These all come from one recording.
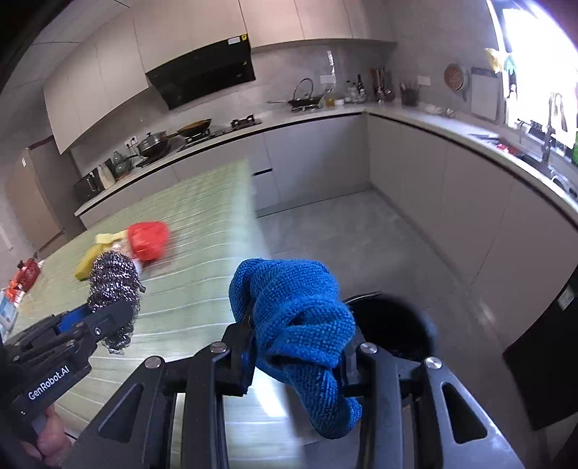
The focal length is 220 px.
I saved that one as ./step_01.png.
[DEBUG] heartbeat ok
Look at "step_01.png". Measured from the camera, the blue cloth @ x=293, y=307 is 0.086 meters away.
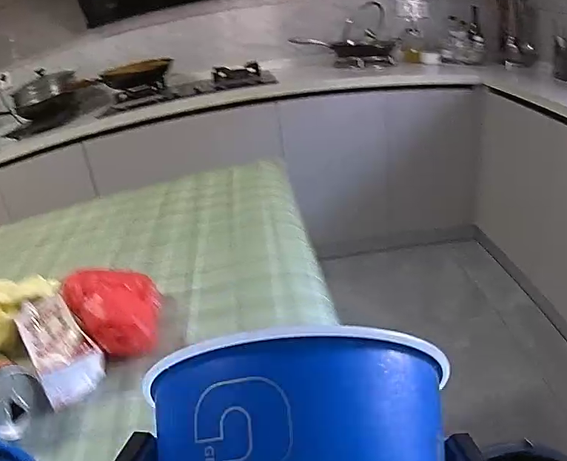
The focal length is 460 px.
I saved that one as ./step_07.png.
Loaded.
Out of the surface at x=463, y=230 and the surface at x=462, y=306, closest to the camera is the surface at x=462, y=306.
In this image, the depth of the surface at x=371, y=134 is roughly 1.785 meters.
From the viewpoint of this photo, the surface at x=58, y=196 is 1.718 meters away.
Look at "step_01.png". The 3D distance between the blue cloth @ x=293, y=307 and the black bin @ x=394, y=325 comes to 0.430 meters.
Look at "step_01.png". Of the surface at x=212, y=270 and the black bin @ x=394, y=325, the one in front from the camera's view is the surface at x=212, y=270.
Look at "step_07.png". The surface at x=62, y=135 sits 1.639 meters from the camera.
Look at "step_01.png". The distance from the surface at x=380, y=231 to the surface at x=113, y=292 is 1.628 meters.
